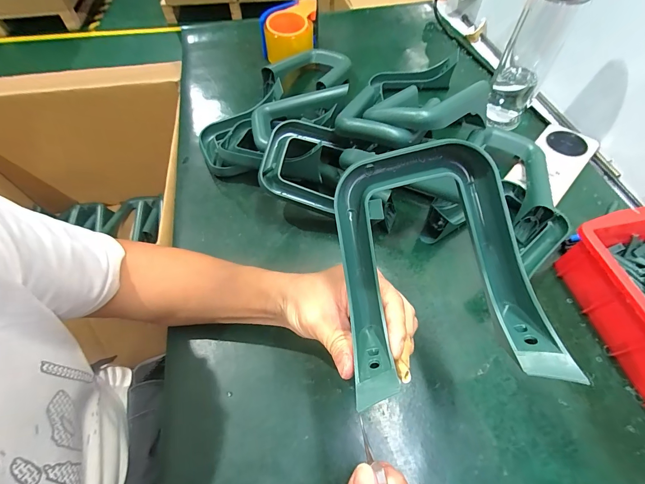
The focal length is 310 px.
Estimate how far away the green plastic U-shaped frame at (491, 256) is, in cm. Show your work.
Edge pixels: (366, 159), (394, 395)
Actual size: about 15.8 cm
Apparent size = sqrt((394 - 366)^2 + (395 - 159)^2) = 238 px
Depth = focal length * actual size / apparent size = 310 * 15.8 / 238 = 20.6 cm
